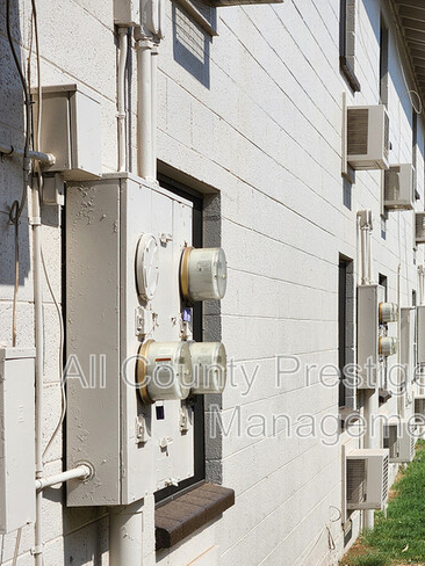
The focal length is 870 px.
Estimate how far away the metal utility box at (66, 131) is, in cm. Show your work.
Endpoints: (70, 84), (71, 178)
Actual size ≈ 27.8 cm
Size in the image = √((71 − 70)² + (178 − 84)²) = 94 px
Depth = focal length × actual size ÷ size in the image = 870 × 27.8 ÷ 94 = 257.3 cm
